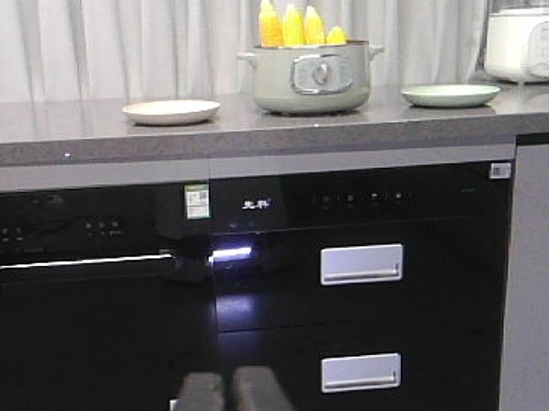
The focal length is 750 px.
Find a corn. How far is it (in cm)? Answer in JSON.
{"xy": [269, 26], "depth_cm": 150.3}
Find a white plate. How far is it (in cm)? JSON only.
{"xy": [176, 112], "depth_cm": 152.6}
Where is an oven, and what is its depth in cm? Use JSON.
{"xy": [62, 309], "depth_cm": 141.9}
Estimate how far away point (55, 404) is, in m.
1.477
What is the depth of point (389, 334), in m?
1.518
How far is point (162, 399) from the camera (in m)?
1.504
